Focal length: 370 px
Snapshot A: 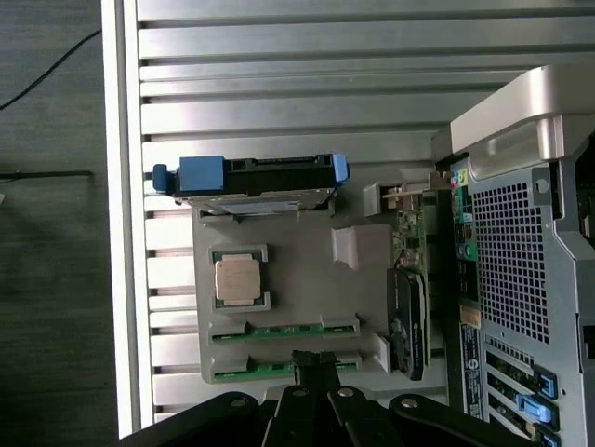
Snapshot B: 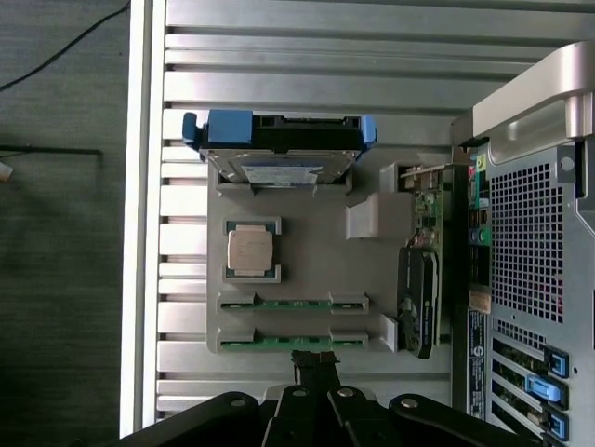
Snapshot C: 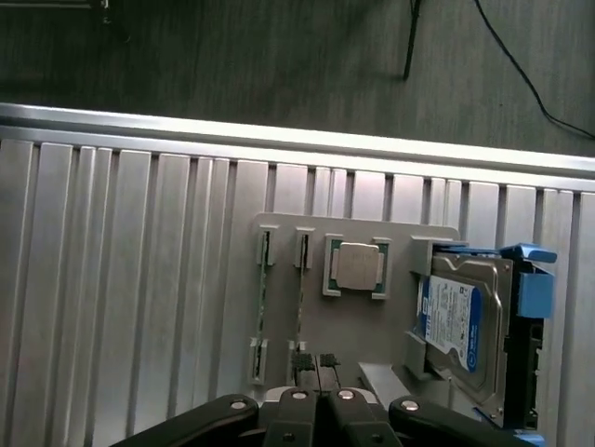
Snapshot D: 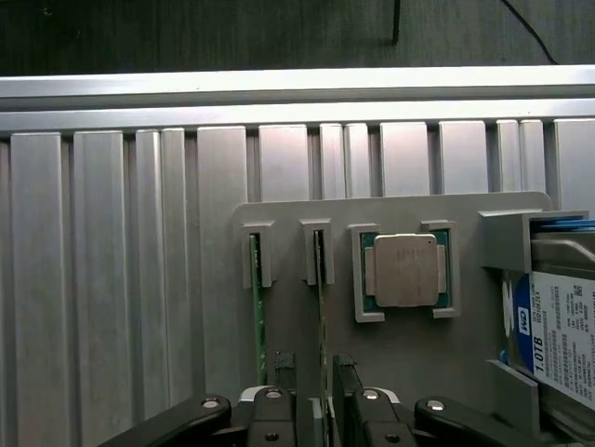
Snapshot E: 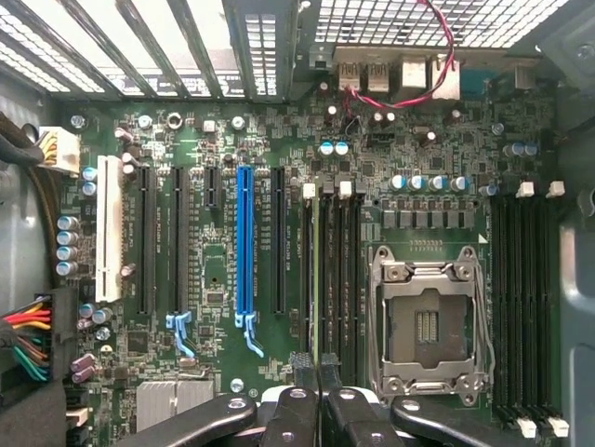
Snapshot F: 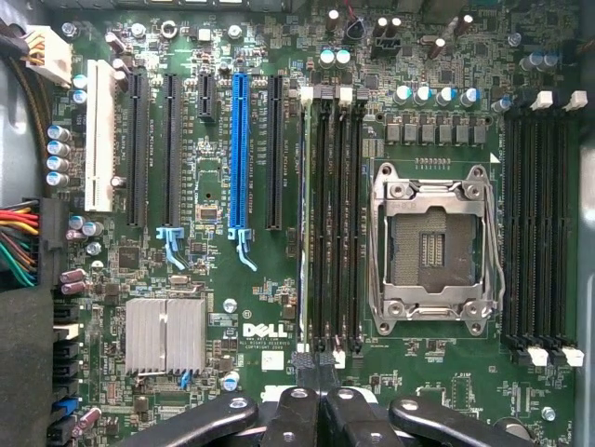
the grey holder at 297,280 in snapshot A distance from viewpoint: 37.2 cm
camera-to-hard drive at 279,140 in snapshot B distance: 22.7 cm
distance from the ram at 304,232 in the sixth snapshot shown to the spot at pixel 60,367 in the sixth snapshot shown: 16.3 cm
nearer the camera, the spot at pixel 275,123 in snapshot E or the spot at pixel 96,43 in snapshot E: the spot at pixel 96,43 in snapshot E
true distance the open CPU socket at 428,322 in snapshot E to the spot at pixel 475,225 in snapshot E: 7.1 cm
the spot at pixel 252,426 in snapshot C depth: 9.8 cm
